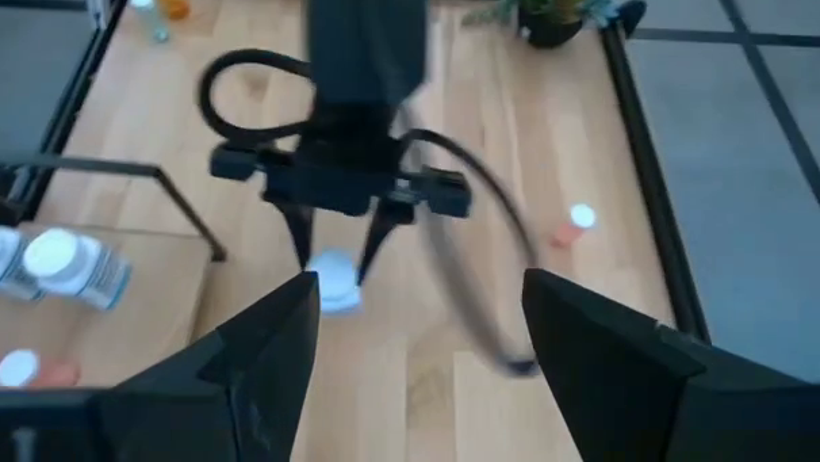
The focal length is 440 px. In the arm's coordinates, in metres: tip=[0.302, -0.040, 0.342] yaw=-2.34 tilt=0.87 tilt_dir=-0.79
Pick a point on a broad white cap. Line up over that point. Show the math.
Broad white cap: at (334, 266)
Going straight down, the gripper lands at: (383, 415)
Offset right in the image ≈ -0.043 m
Offset up in the image ≈ 0.095 m
Image right, in the arm's axes = (cos(yaw), sin(yaw)) = (cos(-2.34), sin(-2.34)) = (-0.696, -0.718)
Image up, in the arm's axes = (-sin(yaw), cos(yaw)) = (0.718, -0.696)
Move = offset right × image right + offset up × image up = -0.043 × (-0.696, -0.718) + 0.095 × (0.718, -0.696) = (0.098, -0.035) m
Target = tip + move = (0.302, -0.040) + (0.098, -0.035) = (0.400, -0.075) m
Length of the move = √(0.098² + (-0.035)²) = 0.104 m
Already lined up (within 0.02 m)? 0.104 ≥ 0.02, so no
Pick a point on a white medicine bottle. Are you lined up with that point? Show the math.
White medicine bottle: at (81, 271)
Going straight down, the gripper lands at: (383, 415)
Offset right in the image ≈ -0.251 m
Offset up in the image ≈ 0.095 m
Image right, in the arm's axes = (cos(yaw), sin(yaw)) = (cos(-2.34), sin(-2.34)) = (-0.696, -0.718)
Image up, in the arm's axes = (-sin(yaw), cos(yaw)) = (0.718, -0.696)
Move = offset right × image right + offset up × image up = -0.251 × (-0.696, -0.718) + 0.095 × (0.718, -0.696) = (0.243, 0.114) m
Target = tip + move = (0.302, -0.040) + (0.243, 0.114) = (0.545, 0.074) m
Length of the move = √(0.243² + 0.114²) = 0.268 m
Lined up (within 0.02 m)? 0.268 ≥ 0.02, so no
